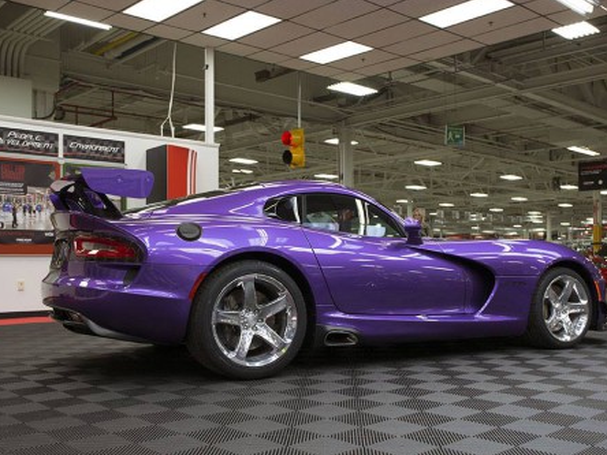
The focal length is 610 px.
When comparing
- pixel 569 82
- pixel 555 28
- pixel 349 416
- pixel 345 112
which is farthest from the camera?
pixel 345 112

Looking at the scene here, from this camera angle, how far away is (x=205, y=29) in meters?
8.75

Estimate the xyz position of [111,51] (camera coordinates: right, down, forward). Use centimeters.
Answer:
(-350, -321, 1147)

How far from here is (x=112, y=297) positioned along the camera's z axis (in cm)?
301

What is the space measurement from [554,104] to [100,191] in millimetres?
12317

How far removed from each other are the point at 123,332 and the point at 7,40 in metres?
8.69

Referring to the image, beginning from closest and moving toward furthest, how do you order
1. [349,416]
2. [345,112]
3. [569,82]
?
[349,416]
[569,82]
[345,112]

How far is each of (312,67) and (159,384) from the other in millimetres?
8219

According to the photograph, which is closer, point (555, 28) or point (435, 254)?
point (435, 254)

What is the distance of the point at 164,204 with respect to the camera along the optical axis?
360 centimetres

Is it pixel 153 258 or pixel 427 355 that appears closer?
pixel 153 258

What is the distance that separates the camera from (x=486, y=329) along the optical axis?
396cm

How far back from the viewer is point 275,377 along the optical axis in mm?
3330

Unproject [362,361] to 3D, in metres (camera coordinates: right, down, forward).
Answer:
(0.38, 0.86, 3.84)

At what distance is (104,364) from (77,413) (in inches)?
47.6

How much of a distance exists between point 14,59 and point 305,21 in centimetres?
505

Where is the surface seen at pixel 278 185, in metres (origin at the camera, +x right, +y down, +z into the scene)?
(-0.15, -0.25, 3.68)

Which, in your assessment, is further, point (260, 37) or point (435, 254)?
point (260, 37)

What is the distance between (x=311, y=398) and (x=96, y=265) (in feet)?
4.16

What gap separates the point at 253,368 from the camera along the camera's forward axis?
10.7 feet

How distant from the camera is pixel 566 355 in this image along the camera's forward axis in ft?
13.1

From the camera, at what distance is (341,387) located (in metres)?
3.08

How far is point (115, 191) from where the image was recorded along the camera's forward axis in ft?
11.0
